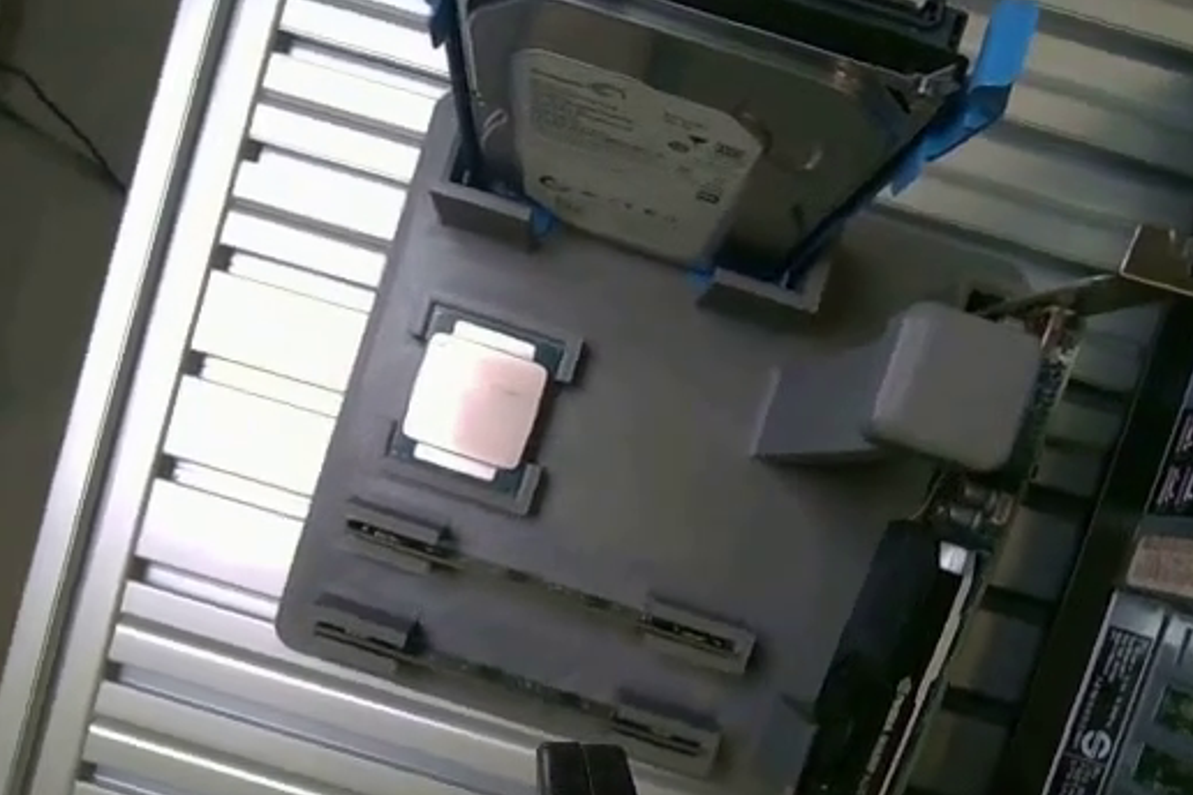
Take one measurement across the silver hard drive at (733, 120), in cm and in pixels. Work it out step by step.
Physical size ~ 10.4 cm
Edges: (468, 81), (909, 147)
Size in pixels = sqrt((909 - 468)**2 + (147 - 81)**2) = 446 px
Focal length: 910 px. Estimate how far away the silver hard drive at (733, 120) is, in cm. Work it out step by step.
Depth = focal length * physical size / size in pixels = 910 * 10.4 / 446 = 21.2 cm
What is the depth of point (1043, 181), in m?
0.317
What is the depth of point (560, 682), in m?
0.325
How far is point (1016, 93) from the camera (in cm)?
31.6
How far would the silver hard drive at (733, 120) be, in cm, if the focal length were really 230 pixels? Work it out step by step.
Depth = focal length * physical size / size in pixels = 230 * 10.4 / 446 = 5.4 cm
